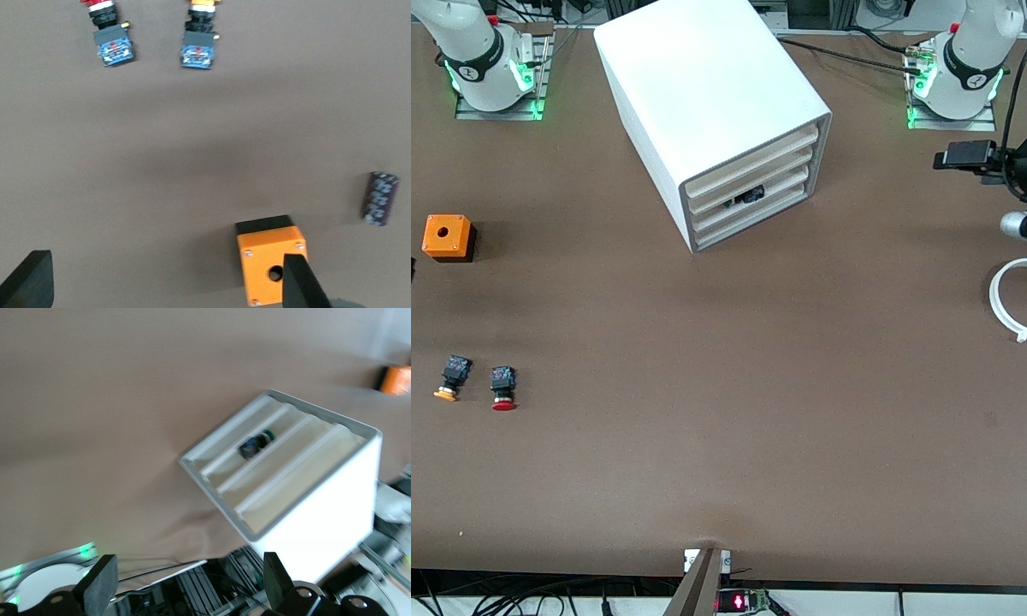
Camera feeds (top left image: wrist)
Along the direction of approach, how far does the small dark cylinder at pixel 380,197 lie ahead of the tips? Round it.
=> Approx. 30 centimeters
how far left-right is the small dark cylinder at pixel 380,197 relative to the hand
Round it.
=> Right: 24 centimeters
